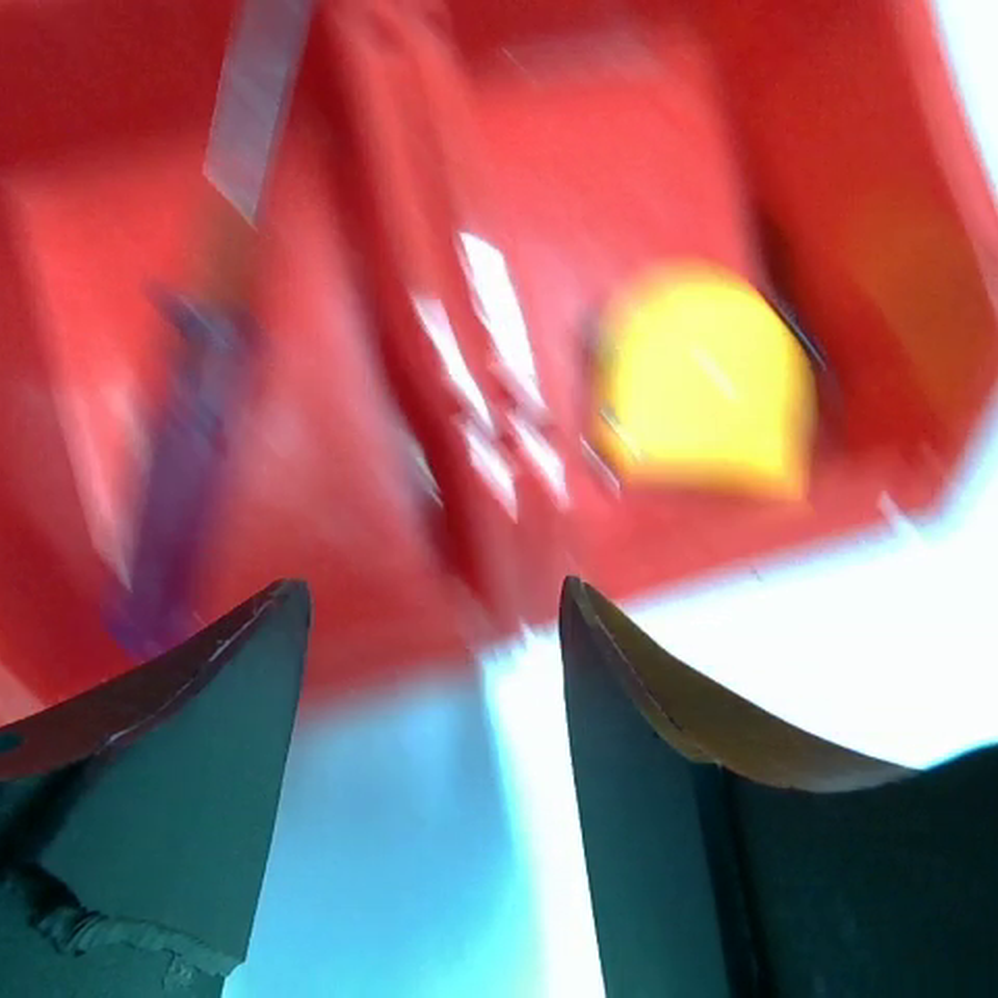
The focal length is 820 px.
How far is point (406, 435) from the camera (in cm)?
24.0
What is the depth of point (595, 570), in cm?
21.0
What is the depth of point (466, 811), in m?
0.24
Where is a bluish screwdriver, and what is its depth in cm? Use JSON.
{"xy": [177, 479], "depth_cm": 23.4}
